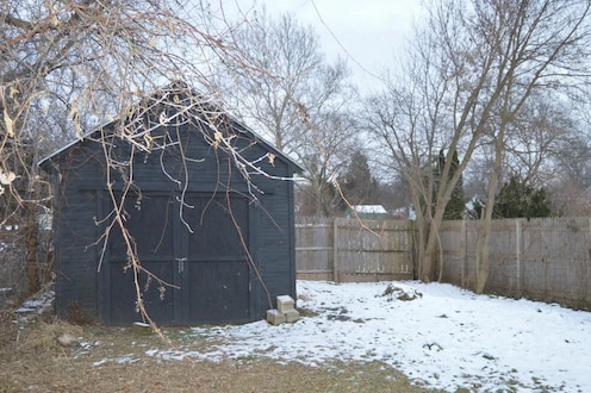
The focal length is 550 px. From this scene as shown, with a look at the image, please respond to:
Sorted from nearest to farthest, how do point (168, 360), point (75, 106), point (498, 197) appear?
point (75, 106)
point (168, 360)
point (498, 197)

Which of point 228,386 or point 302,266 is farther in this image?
point 302,266

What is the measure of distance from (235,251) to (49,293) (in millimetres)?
4101

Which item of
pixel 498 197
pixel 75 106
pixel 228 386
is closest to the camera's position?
pixel 75 106

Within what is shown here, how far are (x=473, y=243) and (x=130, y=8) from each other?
11753 mm

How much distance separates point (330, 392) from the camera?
206 inches

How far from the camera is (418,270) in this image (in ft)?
49.0

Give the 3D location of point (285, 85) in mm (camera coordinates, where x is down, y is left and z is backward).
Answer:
(-760, 70, -3769)

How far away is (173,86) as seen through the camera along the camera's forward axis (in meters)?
3.43

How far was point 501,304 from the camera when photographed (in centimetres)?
988

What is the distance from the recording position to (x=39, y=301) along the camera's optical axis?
9.74 m

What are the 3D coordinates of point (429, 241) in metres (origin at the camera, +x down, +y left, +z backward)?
(1.18, -3.53, -14.58)

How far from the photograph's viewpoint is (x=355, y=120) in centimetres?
1863

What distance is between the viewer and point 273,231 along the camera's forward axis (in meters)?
9.30

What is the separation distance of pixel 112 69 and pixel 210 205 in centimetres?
538

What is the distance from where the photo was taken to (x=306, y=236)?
1502 centimetres

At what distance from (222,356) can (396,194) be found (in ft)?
96.9

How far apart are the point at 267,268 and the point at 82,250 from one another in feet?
9.74

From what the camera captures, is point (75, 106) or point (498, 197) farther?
point (498, 197)

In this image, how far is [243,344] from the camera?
7.30 metres

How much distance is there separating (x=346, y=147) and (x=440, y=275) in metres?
10.1

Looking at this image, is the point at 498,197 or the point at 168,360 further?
the point at 498,197

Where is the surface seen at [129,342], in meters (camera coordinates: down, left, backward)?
(2.00, 2.28, -7.42)
